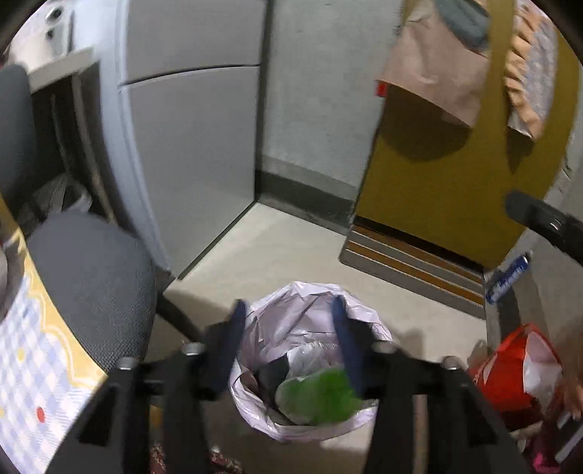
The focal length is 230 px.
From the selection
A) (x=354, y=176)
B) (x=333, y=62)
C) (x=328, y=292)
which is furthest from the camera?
(x=354, y=176)

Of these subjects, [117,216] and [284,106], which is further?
[284,106]

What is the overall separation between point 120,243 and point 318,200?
0.864 m

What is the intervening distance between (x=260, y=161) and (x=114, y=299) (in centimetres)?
92.0

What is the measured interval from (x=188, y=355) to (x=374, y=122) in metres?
0.833

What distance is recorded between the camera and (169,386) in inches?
2.09

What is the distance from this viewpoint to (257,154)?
96.8 cm

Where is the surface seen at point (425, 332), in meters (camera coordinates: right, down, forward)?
(0.458, 0.319, 0.645)

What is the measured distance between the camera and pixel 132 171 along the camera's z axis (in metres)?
0.436

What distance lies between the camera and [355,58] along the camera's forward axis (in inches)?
22.62

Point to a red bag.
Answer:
(515, 366)

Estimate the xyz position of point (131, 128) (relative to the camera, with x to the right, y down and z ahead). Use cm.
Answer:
(-32.1, -22.5, 34.9)

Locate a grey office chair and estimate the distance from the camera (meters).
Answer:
[90, 272], 0.159 meters

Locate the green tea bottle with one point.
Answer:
(315, 397)

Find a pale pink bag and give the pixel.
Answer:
[309, 310]

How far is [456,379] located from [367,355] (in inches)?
1.42

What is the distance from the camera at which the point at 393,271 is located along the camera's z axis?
82.3 centimetres

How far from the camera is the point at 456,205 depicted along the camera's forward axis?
69.2 cm

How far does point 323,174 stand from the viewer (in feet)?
2.969

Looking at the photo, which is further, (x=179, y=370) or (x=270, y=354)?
(x=270, y=354)

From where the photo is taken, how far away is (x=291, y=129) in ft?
2.743
